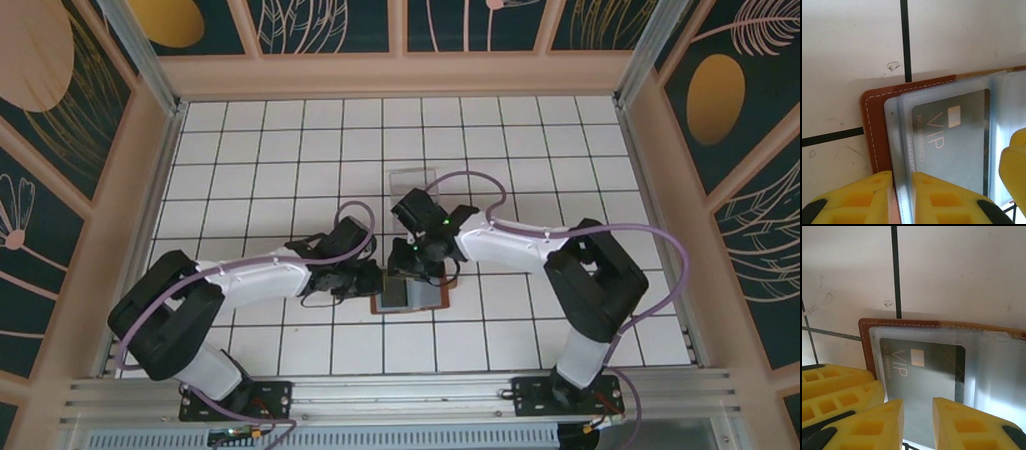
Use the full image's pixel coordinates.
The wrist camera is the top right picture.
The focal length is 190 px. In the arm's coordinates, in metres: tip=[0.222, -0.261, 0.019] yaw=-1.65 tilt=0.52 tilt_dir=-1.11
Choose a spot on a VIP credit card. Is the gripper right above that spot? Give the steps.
VIP credit card: at (951, 135)
Where the gripper would land: (900, 178)
Error right in the image: about 0.030 m
Error up in the image: about 0.019 m
Image right, in the arm's axes = (cos(yaw), sin(yaw)) = (cos(-1.65), sin(-1.65)) = (-0.079, -0.997)
Image up, in the arm's axes = (-sin(yaw), cos(yaw)) = (0.997, -0.079)
Move = error right * image right + error up * image up = 0.030 * (-0.079, -0.997) + 0.019 * (0.997, -0.079) = (0.017, -0.031) m
New position = tip + move = (0.222, -0.261) + (0.017, -0.031) = (0.239, -0.292) m
Length of the move = sqrt(0.017^2 + (-0.031)^2) = 0.035 m
Lined up (within 0.02 m)? 0.035 >= 0.02, so no
